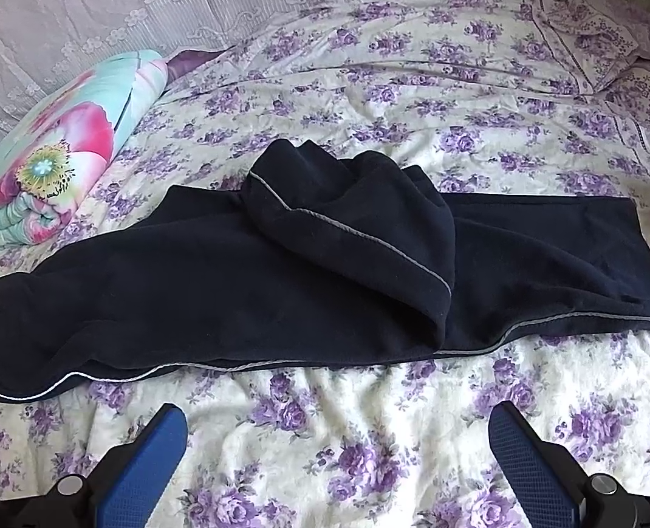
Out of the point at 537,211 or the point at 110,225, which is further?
the point at 110,225

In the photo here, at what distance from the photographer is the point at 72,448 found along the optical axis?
233 millimetres

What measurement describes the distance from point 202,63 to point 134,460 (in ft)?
2.52

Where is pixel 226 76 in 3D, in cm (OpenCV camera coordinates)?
(-17.4, -33.1, 58.4)

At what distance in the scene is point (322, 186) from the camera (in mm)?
313

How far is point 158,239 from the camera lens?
0.34 m

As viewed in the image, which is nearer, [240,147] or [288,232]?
[288,232]

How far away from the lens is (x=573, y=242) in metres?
0.27

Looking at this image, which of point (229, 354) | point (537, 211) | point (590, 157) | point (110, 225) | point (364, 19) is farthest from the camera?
point (364, 19)

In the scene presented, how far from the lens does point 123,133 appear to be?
0.53 metres

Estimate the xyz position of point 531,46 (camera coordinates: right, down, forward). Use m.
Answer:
(0.327, -0.366, 0.467)

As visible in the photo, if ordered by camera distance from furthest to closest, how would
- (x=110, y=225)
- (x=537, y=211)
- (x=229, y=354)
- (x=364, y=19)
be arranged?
(x=364, y=19), (x=110, y=225), (x=537, y=211), (x=229, y=354)

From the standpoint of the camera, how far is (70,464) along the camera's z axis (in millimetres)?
223

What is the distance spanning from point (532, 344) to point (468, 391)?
0.06 meters

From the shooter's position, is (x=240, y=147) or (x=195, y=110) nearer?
(x=240, y=147)

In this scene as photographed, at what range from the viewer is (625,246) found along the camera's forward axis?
25.2 centimetres

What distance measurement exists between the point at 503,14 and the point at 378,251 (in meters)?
0.53

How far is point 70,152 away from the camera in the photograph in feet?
1.39

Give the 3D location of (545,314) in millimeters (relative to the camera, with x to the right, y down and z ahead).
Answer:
(150, 32, 222)

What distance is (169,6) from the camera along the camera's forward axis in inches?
21.78

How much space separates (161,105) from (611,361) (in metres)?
0.75

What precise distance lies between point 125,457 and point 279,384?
0.581ft

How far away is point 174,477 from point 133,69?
666mm
